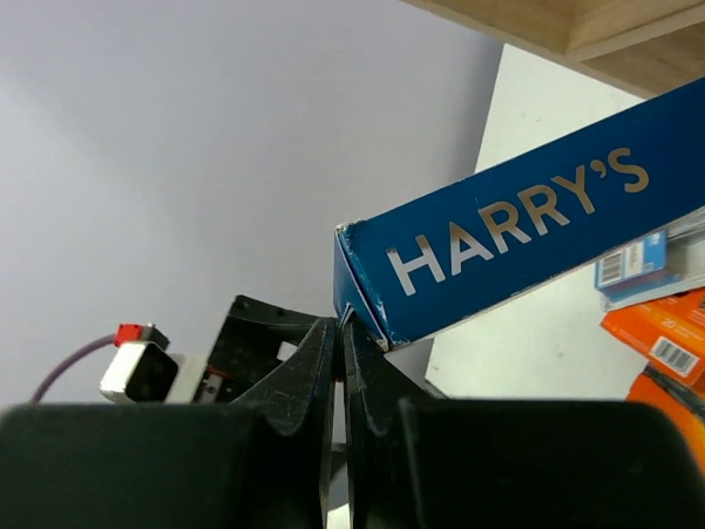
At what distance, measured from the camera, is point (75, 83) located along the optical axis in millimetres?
632

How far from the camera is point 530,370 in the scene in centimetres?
58.9

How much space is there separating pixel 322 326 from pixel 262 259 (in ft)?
2.10

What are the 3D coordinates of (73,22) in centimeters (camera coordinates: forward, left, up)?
(62.1, 38.7, 33.5)

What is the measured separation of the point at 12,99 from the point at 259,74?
1.126ft

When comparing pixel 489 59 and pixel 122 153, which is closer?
pixel 122 153

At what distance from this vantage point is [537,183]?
0.400 ft

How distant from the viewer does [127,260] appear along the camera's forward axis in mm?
689

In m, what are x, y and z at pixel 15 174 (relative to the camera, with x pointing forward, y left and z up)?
(0.628, 0.472, 0.127)

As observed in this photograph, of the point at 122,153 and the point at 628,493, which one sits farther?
the point at 122,153

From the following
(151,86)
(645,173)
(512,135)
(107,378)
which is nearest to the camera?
(645,173)

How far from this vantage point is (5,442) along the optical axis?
0.103 ft

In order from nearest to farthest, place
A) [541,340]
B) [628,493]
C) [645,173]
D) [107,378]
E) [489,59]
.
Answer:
[628,493]
[645,173]
[107,378]
[541,340]
[489,59]

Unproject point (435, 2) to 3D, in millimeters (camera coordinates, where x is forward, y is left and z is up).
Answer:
(286, -52, 163)

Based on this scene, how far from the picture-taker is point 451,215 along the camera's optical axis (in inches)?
4.67

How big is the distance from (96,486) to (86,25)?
776 millimetres

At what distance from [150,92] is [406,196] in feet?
1.44

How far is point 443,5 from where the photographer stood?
0.29 metres

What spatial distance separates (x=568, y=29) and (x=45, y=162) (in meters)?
0.67

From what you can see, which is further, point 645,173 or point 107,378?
point 107,378

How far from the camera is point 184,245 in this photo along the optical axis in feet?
2.33

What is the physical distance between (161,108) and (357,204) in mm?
339

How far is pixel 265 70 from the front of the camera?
0.71 m
